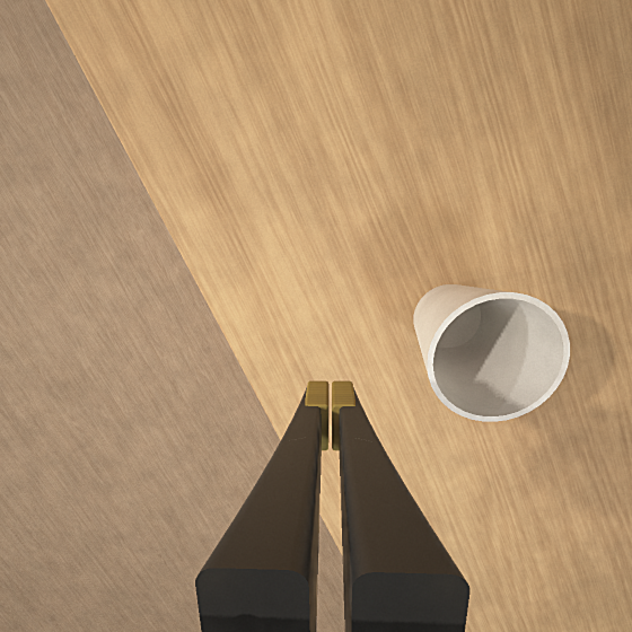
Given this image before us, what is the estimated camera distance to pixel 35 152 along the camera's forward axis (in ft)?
2.651

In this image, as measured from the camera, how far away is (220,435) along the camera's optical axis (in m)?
0.986

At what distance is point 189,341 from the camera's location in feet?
3.003

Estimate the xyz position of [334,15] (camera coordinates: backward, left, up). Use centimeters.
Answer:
(-20.9, -1.1, 17.7)

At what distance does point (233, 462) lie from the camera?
1.008 meters

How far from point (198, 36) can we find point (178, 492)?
112.7cm

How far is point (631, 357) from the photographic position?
25.7 centimetres

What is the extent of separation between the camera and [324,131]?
226 mm

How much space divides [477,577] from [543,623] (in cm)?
8.4

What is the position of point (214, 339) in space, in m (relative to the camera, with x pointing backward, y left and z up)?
(-0.911, 0.259, -0.059)

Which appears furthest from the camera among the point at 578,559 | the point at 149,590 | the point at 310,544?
the point at 149,590

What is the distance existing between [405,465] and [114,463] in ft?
3.384

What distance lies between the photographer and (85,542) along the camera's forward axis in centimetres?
111.0

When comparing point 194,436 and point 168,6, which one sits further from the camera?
point 194,436

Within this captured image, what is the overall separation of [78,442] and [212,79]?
1.123m

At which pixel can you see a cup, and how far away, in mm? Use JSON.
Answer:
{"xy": [490, 350], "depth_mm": 232}

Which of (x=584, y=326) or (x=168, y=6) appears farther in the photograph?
(x=584, y=326)

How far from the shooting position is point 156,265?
86.6 cm
